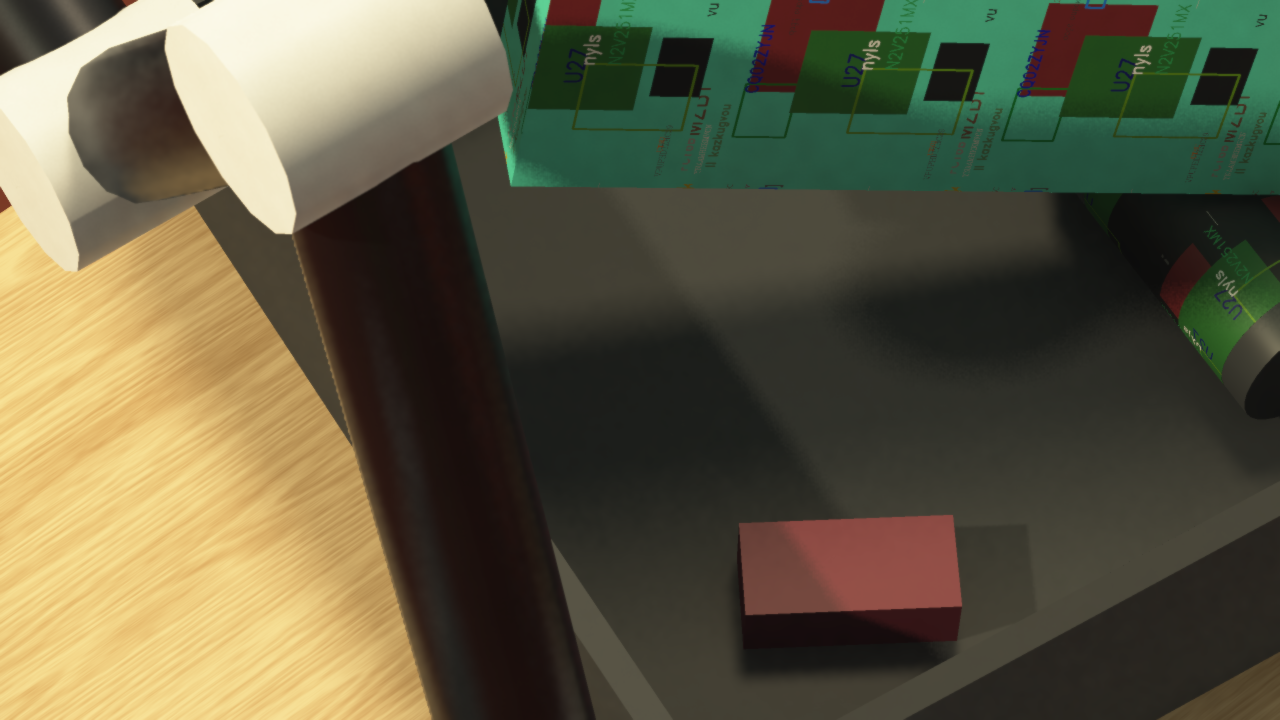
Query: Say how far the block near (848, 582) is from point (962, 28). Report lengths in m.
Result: 0.21 metres
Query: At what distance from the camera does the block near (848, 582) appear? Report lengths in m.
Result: 1.70 metres
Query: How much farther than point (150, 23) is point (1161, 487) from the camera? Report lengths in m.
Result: 0.29 metres
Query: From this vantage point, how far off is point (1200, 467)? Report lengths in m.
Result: 1.76 metres
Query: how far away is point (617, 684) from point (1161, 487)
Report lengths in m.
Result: 0.28 metres
